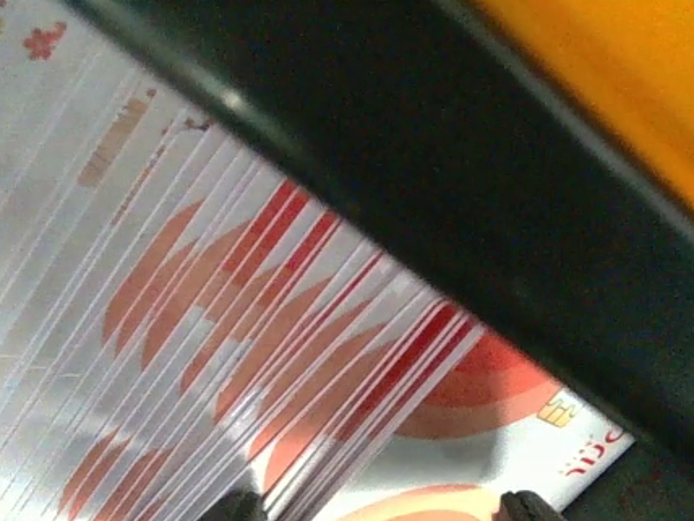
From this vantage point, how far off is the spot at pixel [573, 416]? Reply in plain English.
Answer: About 10 cm.
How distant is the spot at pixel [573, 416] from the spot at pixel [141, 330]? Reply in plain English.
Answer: Close to 7 cm.
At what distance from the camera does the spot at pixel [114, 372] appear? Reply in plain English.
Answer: 8 cm, roughly.
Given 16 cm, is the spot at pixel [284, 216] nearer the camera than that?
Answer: Yes.
